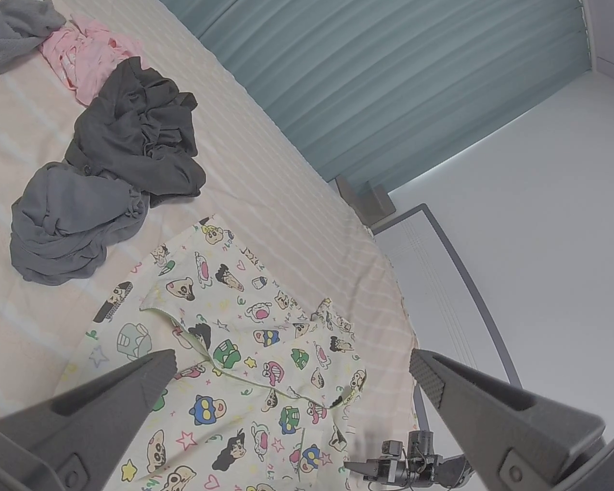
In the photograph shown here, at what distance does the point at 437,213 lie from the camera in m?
1.532

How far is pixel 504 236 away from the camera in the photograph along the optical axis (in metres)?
1.158

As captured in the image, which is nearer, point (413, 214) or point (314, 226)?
point (314, 226)

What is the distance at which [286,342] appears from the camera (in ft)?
1.535

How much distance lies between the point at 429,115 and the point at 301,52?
0.939 meters

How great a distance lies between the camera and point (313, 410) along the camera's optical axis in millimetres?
434

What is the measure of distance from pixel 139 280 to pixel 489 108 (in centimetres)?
216.5

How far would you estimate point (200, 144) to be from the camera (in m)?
0.542

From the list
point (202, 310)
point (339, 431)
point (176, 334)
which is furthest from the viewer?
point (339, 431)

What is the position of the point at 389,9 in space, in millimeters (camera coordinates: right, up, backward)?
(472, 1277, -987)

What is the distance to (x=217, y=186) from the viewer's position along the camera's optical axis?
53.0 cm

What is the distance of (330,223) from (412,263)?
0.648 m

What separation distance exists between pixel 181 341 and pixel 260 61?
145.9cm

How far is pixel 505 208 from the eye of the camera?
4.022ft

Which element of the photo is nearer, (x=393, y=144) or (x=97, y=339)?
(x=97, y=339)

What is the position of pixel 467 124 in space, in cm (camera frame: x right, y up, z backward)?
(118.4, 86.0, -151.4)

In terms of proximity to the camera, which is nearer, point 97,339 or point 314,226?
point 97,339

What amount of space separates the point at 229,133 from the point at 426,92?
1363mm

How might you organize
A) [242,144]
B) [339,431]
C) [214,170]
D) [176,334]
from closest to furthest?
1. [176,334]
2. [339,431]
3. [214,170]
4. [242,144]

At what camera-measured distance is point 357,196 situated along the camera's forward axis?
1931mm

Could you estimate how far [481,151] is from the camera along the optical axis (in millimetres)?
1531

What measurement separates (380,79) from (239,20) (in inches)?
34.69

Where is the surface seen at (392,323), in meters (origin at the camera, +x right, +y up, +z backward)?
(0.328, -0.300, -0.912)
